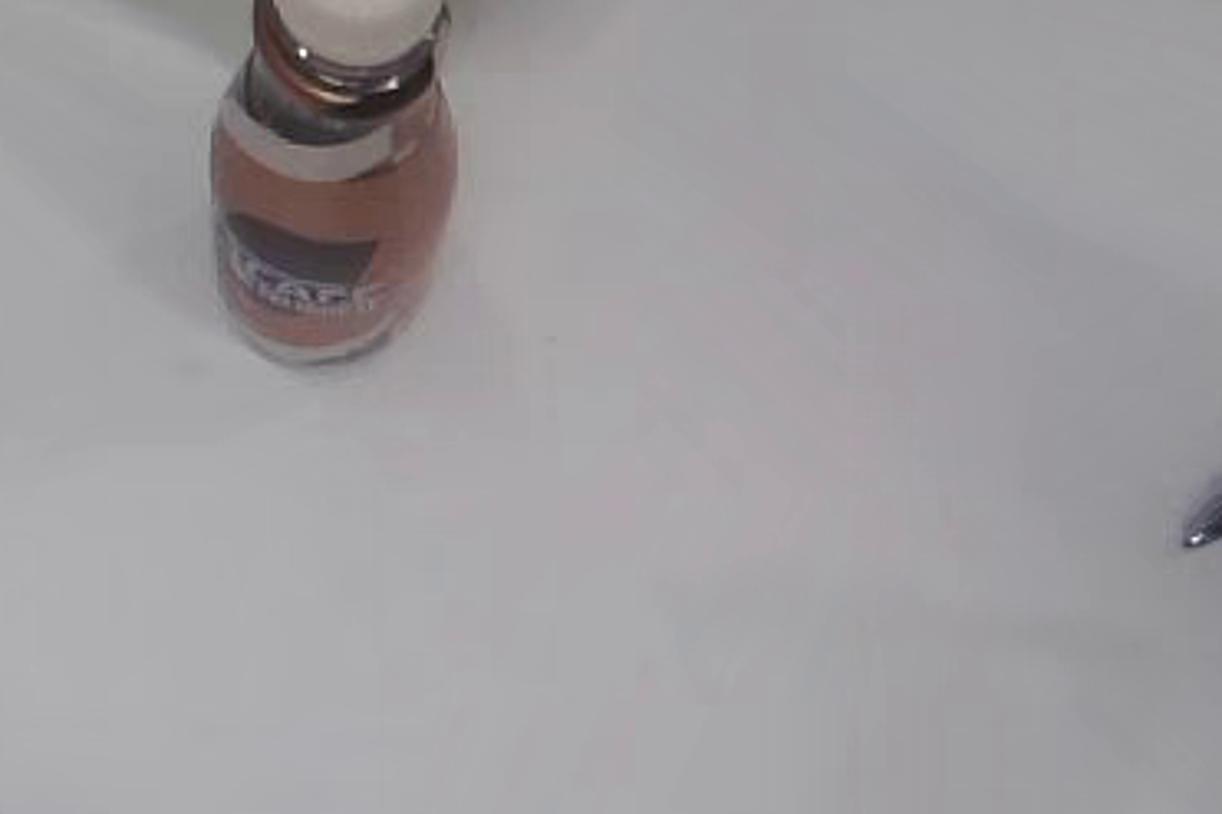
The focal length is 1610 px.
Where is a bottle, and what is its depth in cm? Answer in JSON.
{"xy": [334, 133], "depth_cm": 32.2}
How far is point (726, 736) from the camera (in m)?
0.439
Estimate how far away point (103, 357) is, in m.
0.436
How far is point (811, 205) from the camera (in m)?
0.465
